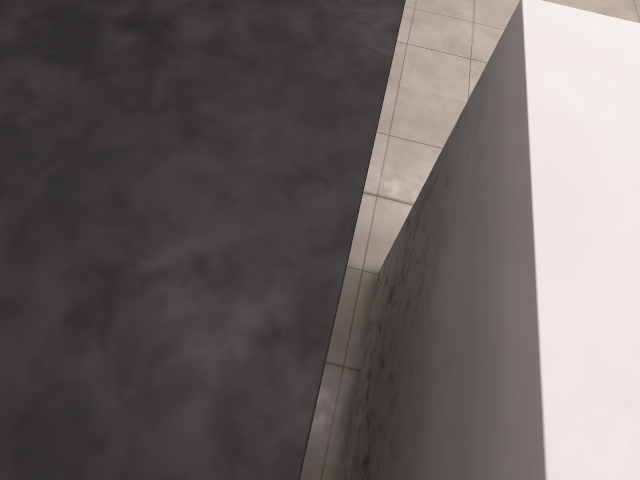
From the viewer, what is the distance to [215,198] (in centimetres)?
32.3

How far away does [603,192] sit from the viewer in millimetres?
384

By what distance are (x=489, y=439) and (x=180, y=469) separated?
0.245m

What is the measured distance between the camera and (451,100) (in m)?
1.722

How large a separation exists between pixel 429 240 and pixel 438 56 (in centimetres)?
145.9

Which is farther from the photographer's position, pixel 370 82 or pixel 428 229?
pixel 428 229

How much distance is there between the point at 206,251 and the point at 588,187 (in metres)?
0.349

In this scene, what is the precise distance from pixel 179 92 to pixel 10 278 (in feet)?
0.676

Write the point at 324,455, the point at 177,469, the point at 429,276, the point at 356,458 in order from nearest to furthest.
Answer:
the point at 177,469
the point at 429,276
the point at 356,458
the point at 324,455

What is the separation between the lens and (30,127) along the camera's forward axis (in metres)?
0.339

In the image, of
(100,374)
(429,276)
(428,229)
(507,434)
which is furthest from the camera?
(428,229)

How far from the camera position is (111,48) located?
1.304 feet

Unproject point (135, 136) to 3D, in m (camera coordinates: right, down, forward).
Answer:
(-0.155, -0.087, 0.346)

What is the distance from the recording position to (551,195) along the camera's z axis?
37.5 centimetres

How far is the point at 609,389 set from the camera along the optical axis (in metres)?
0.289

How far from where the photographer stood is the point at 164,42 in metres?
0.410

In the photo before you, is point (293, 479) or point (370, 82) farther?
point (370, 82)

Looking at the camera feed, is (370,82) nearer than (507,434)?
No

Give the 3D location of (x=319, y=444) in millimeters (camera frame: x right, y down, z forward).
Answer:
(-1, 507, 1020)

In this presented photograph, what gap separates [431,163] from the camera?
153.1 cm

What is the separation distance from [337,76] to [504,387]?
322 millimetres

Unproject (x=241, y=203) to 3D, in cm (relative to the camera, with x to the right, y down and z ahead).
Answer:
(-6.2, -2.9, 32.3)

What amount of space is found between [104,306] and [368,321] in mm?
984
